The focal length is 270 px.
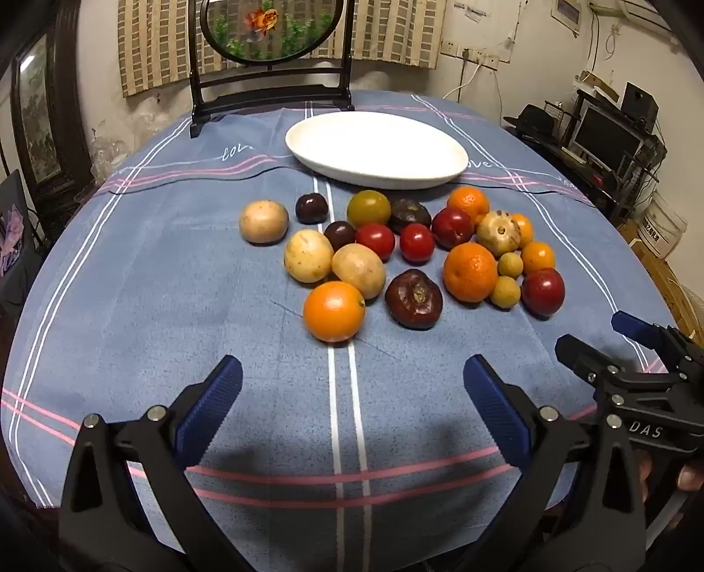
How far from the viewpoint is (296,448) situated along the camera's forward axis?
123 millimetres

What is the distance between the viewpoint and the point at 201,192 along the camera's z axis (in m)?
0.281

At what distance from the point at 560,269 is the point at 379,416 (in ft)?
0.840

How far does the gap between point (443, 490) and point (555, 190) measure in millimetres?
468

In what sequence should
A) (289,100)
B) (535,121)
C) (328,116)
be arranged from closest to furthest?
(328,116) → (289,100) → (535,121)

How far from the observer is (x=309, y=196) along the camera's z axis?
0.244 m

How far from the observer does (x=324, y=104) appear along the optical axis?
1.869ft

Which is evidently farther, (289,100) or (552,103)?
(552,103)

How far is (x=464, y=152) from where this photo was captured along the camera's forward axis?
335 millimetres

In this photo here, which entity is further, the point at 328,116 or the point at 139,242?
the point at 328,116

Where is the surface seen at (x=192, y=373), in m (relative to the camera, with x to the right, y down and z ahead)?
(-0.104, 0.062, 0.147)

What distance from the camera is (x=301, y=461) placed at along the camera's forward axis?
0.117 metres

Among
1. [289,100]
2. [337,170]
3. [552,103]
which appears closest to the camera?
[337,170]

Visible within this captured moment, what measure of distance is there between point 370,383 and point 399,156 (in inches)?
12.79

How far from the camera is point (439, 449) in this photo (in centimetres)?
12.4

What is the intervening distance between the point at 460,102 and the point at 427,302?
4.495 ft

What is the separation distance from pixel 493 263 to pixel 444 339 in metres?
0.068

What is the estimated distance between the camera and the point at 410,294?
0.597 ft

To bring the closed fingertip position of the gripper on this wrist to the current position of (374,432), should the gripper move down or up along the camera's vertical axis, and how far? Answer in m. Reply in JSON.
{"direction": "down", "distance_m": 0.050}

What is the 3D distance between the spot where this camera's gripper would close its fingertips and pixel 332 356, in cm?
4.2

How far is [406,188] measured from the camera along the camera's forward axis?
0.913ft

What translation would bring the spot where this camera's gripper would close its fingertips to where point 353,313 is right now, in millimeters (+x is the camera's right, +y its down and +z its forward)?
(1, -15, 27)

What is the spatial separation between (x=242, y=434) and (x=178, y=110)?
4.616 ft

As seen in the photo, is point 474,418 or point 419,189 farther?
point 419,189

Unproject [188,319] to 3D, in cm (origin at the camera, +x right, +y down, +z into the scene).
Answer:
(-12.1, 3.0, 17.4)

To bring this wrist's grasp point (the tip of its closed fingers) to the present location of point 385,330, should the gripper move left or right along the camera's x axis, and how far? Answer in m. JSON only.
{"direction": "right", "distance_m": 0.023}

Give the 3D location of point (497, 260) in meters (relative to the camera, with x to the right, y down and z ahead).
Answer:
(0.142, -0.018, 0.236)
